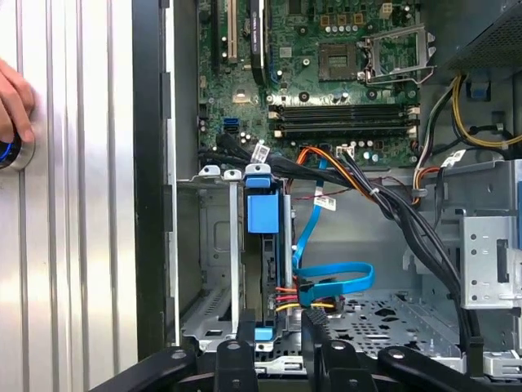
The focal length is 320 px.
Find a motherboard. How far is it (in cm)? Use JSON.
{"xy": [283, 63], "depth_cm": 36.5}
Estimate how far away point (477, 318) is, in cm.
24.3
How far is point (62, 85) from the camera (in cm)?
40.2
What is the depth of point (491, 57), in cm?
29.7
